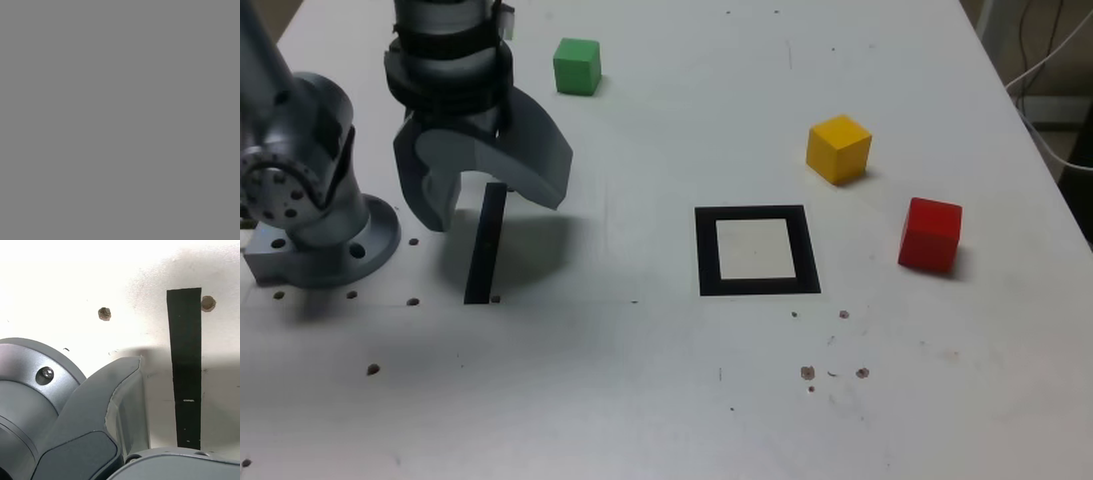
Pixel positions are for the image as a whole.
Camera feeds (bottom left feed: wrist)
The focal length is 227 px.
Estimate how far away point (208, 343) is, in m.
0.146
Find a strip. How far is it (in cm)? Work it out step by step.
Pixel: (185, 368)
Edge pixels: (172, 368), (200, 368)
Apparent size = 200 − 172 = 28 px
Actual size ≈ 1.9 cm
Distance = focal length × actual size ÷ apparent size = 227 × 1.9 ÷ 28 = 15.4 cm
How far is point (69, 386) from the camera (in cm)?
16.6
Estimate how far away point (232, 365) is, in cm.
15.2
